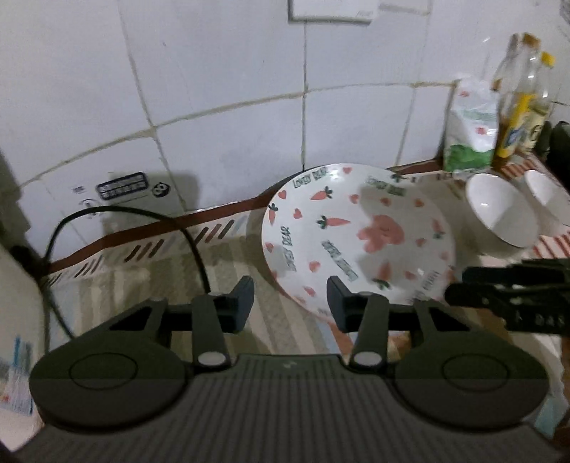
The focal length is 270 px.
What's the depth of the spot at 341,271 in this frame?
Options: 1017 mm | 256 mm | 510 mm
256 mm
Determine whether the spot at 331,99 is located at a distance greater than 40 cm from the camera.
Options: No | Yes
No
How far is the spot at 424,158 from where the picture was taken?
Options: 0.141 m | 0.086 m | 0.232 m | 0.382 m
0.382 m
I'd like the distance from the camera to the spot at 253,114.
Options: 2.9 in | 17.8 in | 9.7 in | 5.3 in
9.7 in
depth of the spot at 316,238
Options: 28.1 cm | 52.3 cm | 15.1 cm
28.1 cm
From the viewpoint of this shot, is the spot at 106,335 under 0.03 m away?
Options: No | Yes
No
